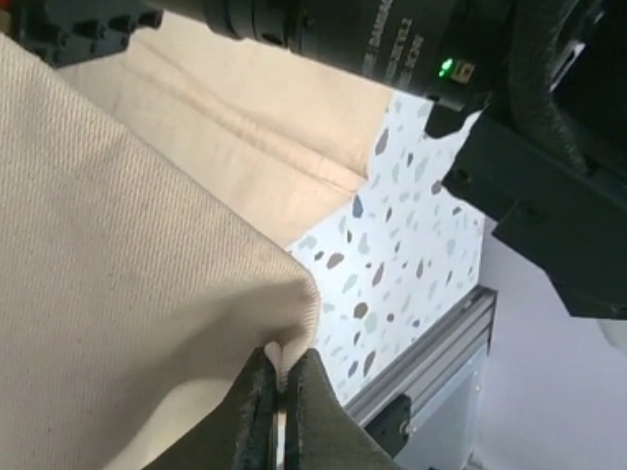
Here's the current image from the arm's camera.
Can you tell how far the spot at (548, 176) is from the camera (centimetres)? 12.8 cm
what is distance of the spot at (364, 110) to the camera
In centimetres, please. 45.8 cm
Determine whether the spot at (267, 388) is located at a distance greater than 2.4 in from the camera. Yes
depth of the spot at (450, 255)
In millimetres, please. 657 mm
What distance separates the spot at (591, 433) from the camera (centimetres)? 76.0 cm
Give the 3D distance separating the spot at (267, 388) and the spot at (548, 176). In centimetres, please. 6.9 cm
